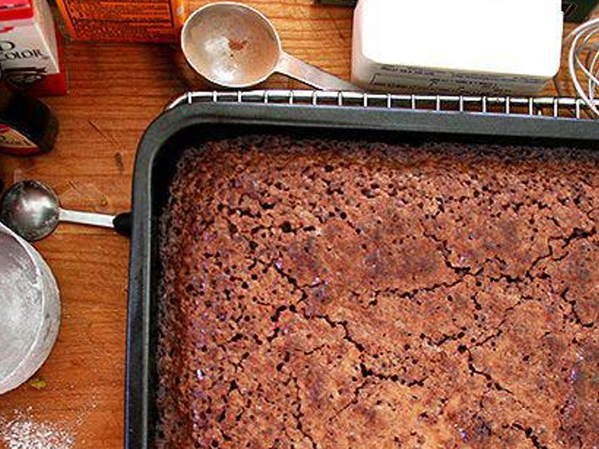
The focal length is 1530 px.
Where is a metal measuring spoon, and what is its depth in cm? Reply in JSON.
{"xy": [244, 50], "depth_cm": 58.9}
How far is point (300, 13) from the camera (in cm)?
59.6
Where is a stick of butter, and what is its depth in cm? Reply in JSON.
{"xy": [454, 36], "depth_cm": 55.9}
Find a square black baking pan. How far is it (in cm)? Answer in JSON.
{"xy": [437, 128], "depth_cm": 52.6}
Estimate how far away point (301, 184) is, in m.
0.528
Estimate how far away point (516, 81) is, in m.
0.570
